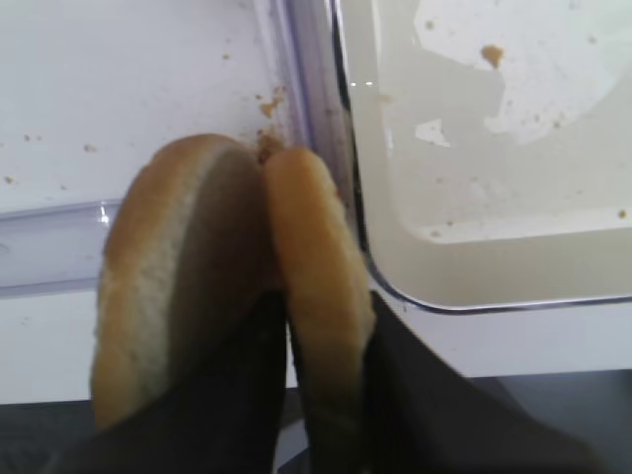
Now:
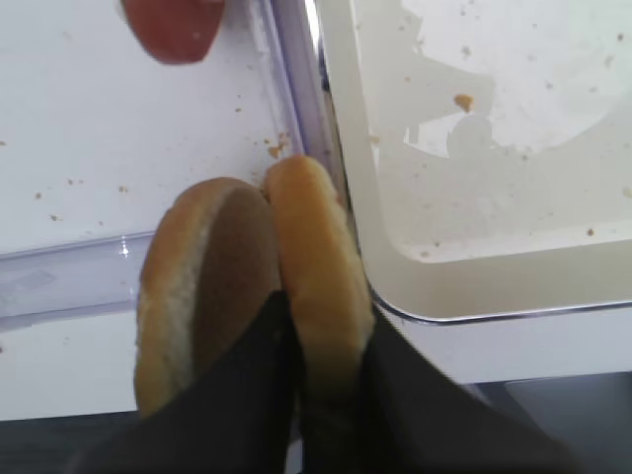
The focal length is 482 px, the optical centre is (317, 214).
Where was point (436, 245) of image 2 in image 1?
[449, 224]
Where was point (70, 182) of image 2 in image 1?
[26, 137]
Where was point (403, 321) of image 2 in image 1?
[406, 307]
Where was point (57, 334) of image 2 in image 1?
[14, 313]
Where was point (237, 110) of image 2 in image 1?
[226, 56]
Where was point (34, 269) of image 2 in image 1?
out of view
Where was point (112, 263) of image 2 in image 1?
[79, 233]
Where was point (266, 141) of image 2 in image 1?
[258, 97]
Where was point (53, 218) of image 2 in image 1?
[8, 180]
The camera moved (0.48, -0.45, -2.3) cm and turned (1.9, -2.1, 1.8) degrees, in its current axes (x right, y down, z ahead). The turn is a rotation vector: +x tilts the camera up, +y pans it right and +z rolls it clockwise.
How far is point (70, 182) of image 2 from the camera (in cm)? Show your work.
Match in image 1: (26, 137)
Lens distortion: small
Corrected for the turn = (26, 137) rotated by (-1.9, 2.1, -1.8) degrees = (49, 163)
Shift in x = 49 - 70 = -21 px
Pixels from centre = 49 - 317 = -268 px
Depth = (focal length · move right - pixels from centre · move ahead) / shift = (482 · 0.48 - (-268) · (-2.3)) / (-21) = (231.36 - 616.4) / (-21) = -385.04 / (-21) = 18.3 cm
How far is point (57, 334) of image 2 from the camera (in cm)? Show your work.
Match in image 1: (14, 313)
Lens distortion: small
Corrected for the turn = (14, 313) rotated by (-1.9, 2.1, -1.8) degrees = (39, 337)
Shift in x = 39 - 57 = -18 px
Pixels from centre = 39 - 317 = -278 px
Depth = (focal length · move right - pixels from centre · move ahead) / shift = (482 · 0.48 - (-278) · (-2.3)) / (-18) = (231.36 - 639.4) / (-18) = -408.04 / (-18) = 22.7 cm
